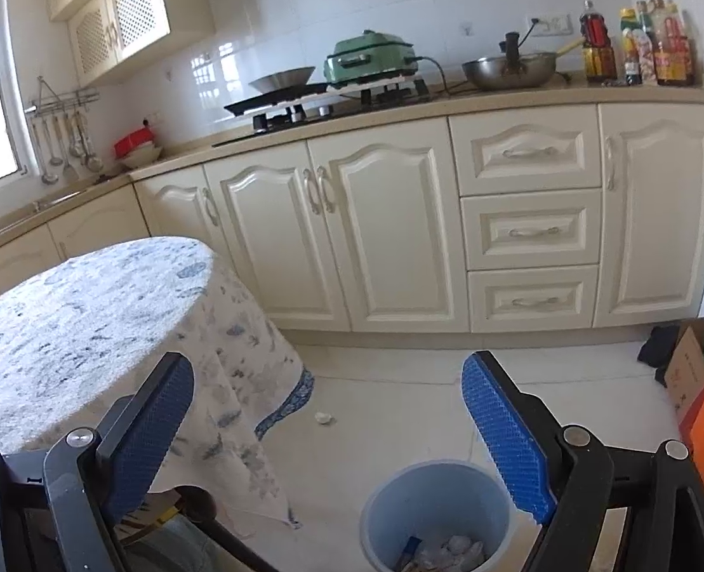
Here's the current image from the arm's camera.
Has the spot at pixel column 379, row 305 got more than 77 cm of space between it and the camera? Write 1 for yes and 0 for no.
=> 1
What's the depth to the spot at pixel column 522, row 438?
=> About 8.3 cm
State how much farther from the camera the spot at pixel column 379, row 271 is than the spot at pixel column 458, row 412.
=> About 15.4 cm
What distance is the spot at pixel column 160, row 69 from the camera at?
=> About 155.7 cm
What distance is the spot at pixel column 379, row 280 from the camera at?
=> About 116.6 cm
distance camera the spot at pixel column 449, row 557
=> About 58.1 cm
